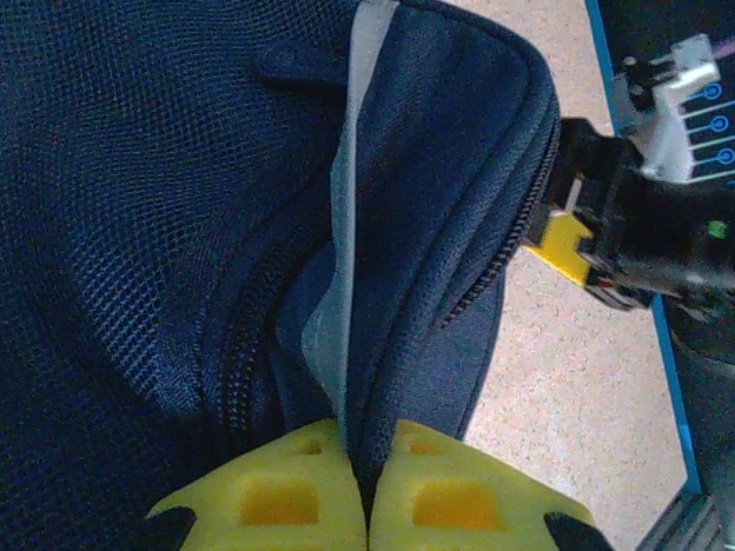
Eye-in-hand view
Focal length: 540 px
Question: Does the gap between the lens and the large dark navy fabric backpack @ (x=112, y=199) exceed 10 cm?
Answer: yes

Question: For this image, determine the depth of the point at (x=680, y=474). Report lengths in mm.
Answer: about 625 mm

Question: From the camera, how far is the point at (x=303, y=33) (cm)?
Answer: about 16.2 cm

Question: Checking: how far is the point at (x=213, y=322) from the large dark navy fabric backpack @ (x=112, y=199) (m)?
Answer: about 0.048 m

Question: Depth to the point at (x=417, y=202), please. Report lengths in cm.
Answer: about 10.1 cm

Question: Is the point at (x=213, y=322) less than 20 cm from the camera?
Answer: yes

